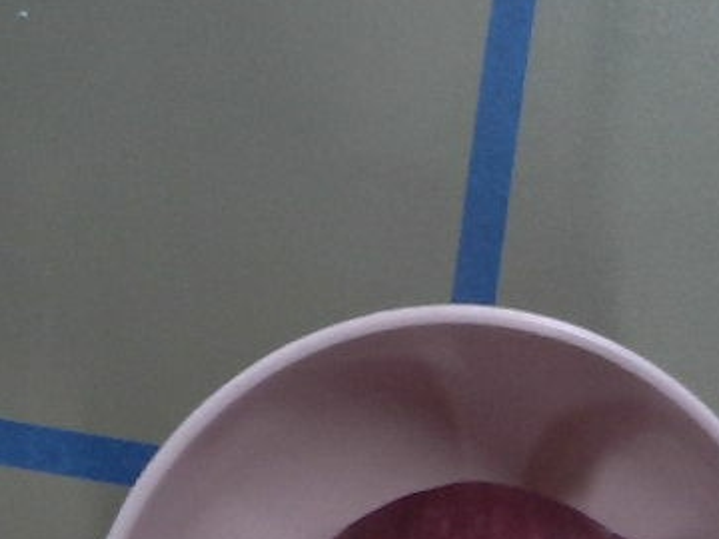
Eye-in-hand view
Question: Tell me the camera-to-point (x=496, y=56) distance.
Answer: I'd estimate 20.9cm.

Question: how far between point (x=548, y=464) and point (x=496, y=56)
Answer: Roughly 9.1cm.

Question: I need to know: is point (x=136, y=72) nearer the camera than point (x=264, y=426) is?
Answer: No.

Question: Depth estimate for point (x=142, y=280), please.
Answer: Maybe 21.2cm.

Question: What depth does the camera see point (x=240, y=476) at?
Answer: I'd say 18.4cm.

